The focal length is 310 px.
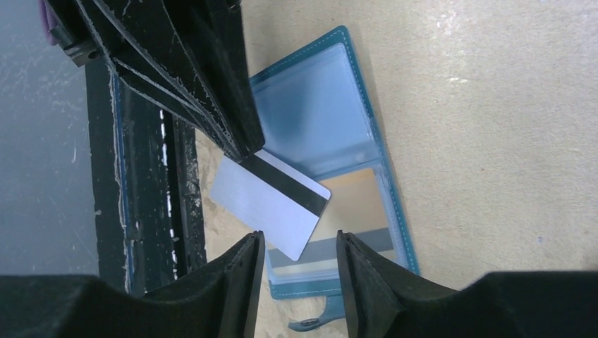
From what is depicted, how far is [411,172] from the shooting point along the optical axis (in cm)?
17.5

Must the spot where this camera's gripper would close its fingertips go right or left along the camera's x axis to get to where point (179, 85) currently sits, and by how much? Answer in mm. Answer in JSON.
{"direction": "left", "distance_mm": 51}

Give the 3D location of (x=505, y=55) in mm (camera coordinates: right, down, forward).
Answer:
(102, -59, 153)

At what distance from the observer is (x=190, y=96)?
135 mm

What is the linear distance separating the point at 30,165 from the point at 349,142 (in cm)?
42.5

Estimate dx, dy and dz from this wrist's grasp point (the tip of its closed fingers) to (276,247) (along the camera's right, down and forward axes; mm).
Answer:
(-17, 16, 65)

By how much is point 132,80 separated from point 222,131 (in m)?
0.058

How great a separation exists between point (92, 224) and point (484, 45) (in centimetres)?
37.6

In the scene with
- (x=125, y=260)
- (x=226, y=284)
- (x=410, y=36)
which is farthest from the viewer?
(x=125, y=260)

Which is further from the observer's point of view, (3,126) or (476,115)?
(3,126)

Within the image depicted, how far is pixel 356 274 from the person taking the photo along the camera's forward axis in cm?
9.1

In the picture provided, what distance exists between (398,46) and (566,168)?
105 mm

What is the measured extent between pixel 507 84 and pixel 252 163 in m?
0.159

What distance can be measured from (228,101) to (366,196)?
0.093 meters

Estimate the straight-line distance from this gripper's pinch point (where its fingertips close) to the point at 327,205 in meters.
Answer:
0.051

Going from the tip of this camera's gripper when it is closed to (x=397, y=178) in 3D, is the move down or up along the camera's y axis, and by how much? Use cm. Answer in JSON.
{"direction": "up", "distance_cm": 3.2}

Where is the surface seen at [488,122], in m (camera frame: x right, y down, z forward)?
(0.095, -0.026, 0.157)

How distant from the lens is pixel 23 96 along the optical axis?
1.281 ft

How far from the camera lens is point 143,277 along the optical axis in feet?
0.937

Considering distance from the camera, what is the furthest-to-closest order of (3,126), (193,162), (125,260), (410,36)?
(3,126) > (125,260) > (193,162) > (410,36)

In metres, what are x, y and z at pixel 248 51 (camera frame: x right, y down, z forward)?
(-0.042, -0.091, 0.229)

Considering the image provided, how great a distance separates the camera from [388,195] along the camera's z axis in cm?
17.3

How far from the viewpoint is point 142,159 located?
0.285 m

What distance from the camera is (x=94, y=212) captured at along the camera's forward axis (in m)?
0.316

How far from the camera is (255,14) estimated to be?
0.741 feet

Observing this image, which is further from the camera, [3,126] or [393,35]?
[3,126]

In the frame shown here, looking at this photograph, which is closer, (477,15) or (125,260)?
(477,15)
